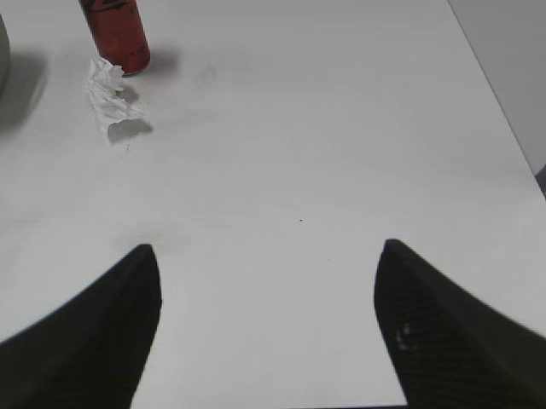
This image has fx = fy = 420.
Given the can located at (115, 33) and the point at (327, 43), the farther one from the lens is the point at (327, 43).
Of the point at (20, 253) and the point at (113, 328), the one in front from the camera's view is the point at (113, 328).
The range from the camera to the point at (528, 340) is 0.072m.
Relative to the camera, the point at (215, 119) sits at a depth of 0.458m.
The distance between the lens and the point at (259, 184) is 0.409m.
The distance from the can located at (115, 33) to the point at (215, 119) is 0.142m.
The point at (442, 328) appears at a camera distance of 0.081m.
